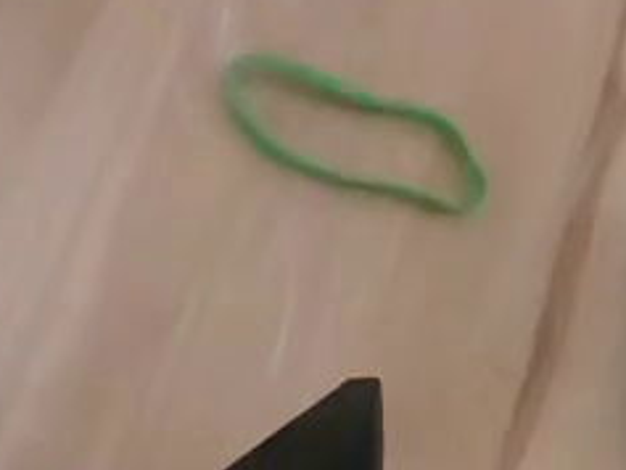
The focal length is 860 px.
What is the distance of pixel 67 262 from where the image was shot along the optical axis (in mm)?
205

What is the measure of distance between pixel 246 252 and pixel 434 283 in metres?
0.052

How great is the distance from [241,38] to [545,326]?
0.377ft

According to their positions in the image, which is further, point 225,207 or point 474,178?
point 474,178

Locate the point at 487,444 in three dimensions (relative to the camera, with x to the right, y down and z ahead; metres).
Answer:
(0.047, 0.057, 0.226)

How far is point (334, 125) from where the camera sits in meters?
0.234

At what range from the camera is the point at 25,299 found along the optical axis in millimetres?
200

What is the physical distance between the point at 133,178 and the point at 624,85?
0.515 ft

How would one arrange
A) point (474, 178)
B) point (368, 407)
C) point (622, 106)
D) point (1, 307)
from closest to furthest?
point (368, 407) < point (1, 307) < point (474, 178) < point (622, 106)

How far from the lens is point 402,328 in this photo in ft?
0.742

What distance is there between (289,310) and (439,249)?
0.153 ft

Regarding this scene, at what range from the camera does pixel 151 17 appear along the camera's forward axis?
0.737 ft

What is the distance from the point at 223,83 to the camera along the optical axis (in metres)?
0.226

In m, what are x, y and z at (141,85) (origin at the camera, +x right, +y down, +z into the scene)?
(-0.041, -0.036, 0.220)

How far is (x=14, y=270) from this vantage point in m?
0.201

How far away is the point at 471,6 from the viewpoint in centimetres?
25.6

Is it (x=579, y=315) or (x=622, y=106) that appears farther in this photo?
(x=622, y=106)
